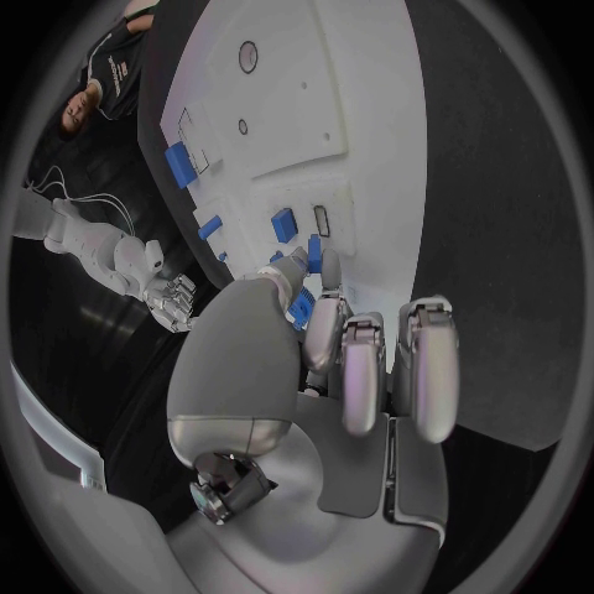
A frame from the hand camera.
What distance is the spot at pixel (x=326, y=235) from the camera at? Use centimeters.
14.4 centimeters
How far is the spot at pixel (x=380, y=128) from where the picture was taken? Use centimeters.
7.3 centimeters
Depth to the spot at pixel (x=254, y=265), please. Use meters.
0.273 meters
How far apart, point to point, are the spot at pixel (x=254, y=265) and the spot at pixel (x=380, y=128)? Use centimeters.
23.7 centimeters
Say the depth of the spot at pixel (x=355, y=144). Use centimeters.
8.8 centimeters
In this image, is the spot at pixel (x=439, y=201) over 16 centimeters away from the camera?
no
